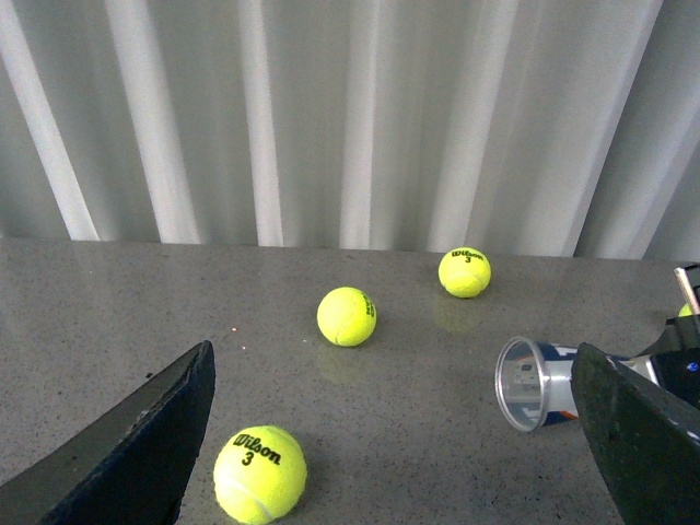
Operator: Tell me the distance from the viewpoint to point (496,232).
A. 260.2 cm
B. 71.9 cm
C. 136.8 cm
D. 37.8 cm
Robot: B
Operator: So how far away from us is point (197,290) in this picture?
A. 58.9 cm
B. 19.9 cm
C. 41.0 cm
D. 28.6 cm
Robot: A
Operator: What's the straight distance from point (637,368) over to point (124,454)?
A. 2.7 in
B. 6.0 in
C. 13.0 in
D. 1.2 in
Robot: C
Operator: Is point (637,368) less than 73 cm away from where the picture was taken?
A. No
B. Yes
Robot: B
